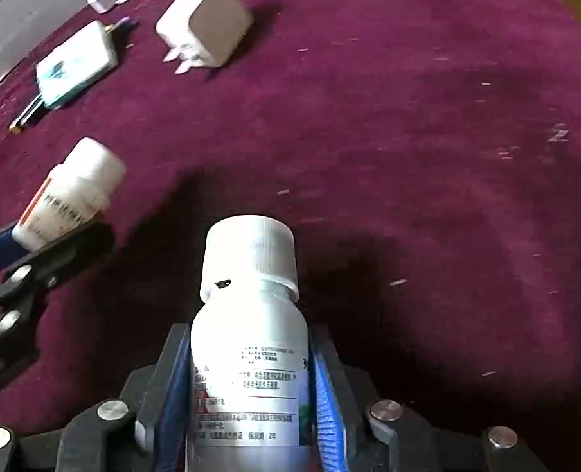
Input: Could you figure out which of point (x=227, y=115) and the spot at (x=74, y=195) is farther away?
Output: point (x=227, y=115)
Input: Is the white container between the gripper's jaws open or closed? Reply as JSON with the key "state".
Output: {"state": "closed"}
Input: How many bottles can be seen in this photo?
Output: There are two bottles.
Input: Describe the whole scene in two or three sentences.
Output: A robot gripper with dark jaws is positioned around a labelled container at the bottom of the view, over wrinkled purple-red fabric. Another similar container is at the left, partly hidden by a dark mechanical part. A few small pale objects lie near the upper left corner.
Input: Estimate the camera's range to point (x=54, y=109).
Output: 301 millimeters
Input: Checking: how far is the ribbed white cap at (x=250, y=249) from my camera right now?
Output: 112 millimeters
